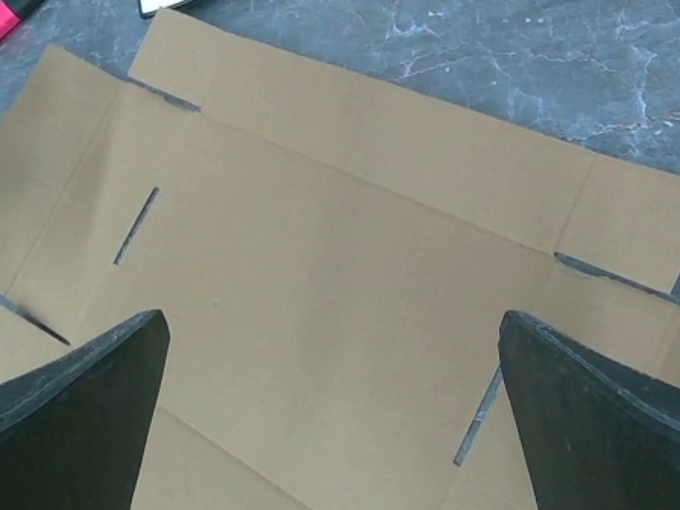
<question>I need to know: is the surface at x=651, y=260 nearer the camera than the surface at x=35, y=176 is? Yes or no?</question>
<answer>Yes</answer>
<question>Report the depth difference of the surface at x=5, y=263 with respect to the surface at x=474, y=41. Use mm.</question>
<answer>74</answer>
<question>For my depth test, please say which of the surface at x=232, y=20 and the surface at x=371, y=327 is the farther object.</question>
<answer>surface at x=232, y=20</answer>
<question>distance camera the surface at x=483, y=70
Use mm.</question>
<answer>353</answer>
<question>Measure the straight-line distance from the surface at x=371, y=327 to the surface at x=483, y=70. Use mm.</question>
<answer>167</answer>
